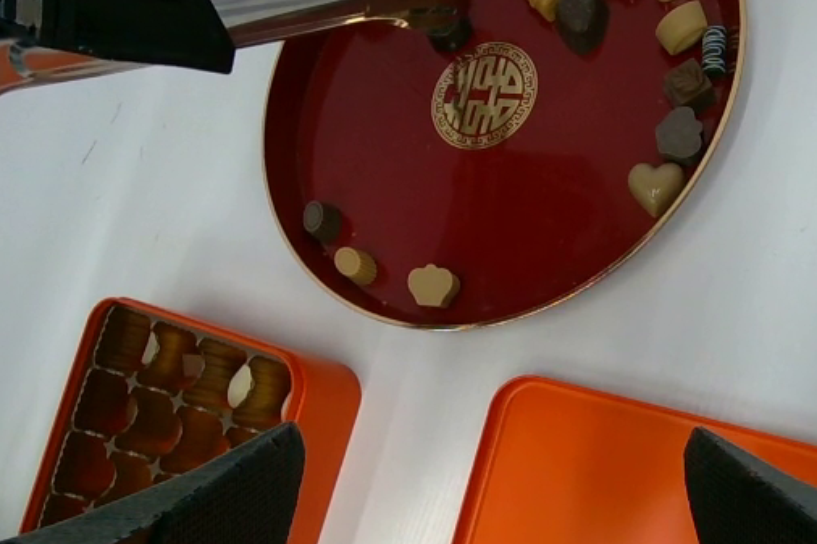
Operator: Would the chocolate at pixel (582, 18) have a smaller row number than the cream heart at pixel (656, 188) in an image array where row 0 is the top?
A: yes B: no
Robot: A: yes
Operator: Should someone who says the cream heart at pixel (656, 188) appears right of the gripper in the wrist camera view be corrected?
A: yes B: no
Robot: B: no
